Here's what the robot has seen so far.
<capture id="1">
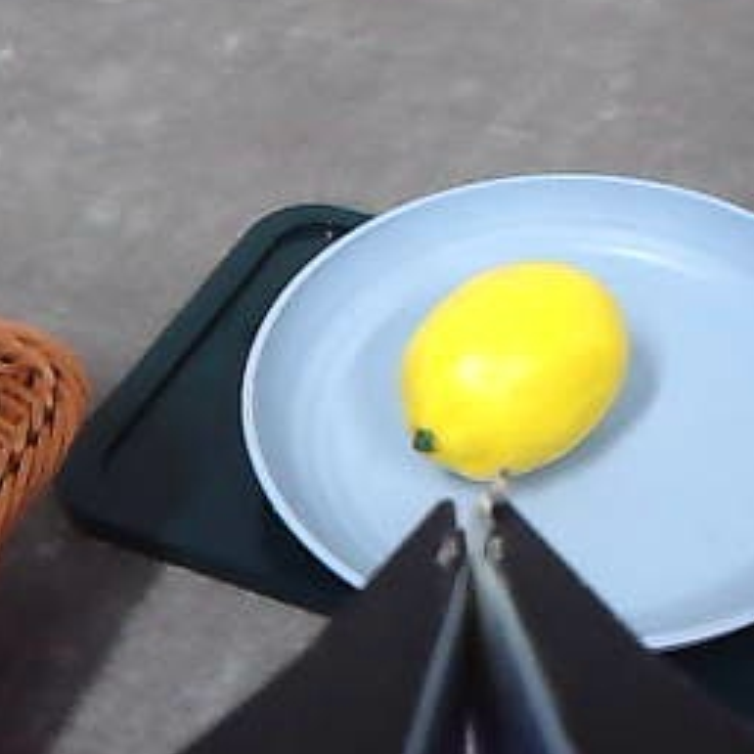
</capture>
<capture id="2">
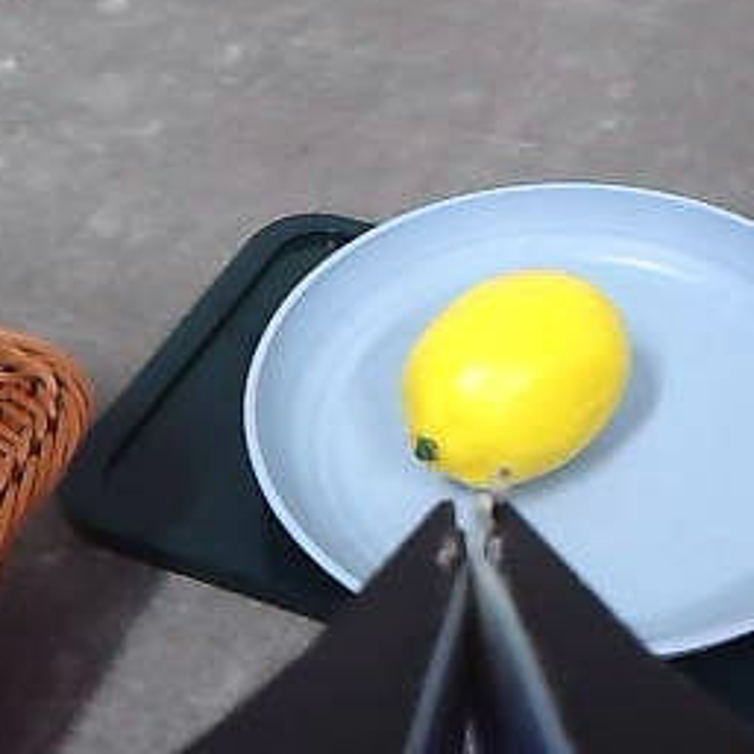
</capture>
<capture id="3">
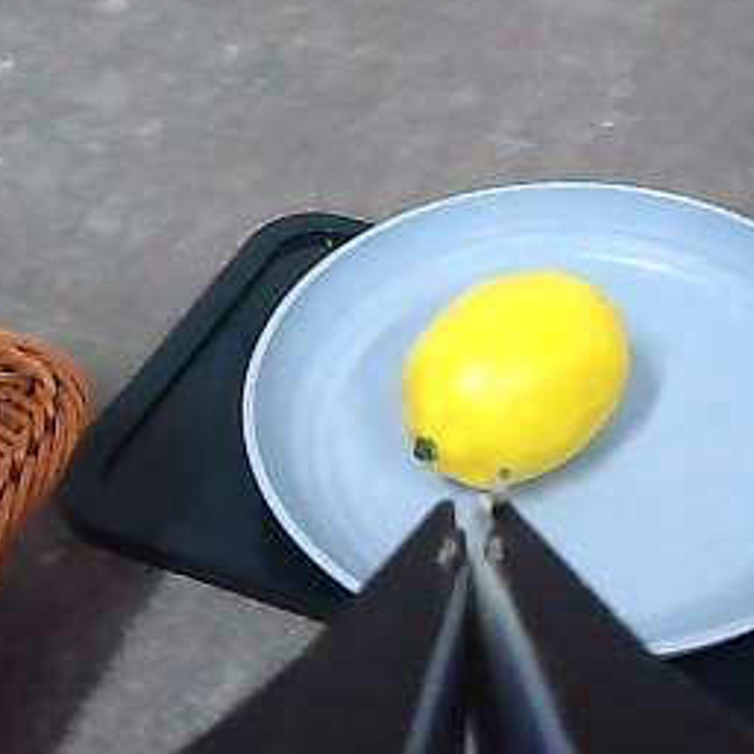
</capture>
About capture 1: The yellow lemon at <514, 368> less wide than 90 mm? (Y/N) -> Y.
